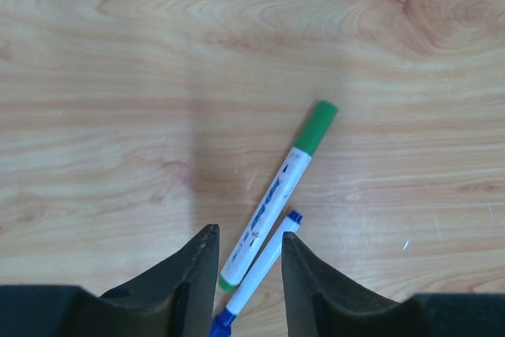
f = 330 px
### Left or right of the gripper: the blue cap at (220, 330)?
left

### What's the spacing between the jaw tips and the marker at (289, 175)? Roughly is fine.
~2 inches

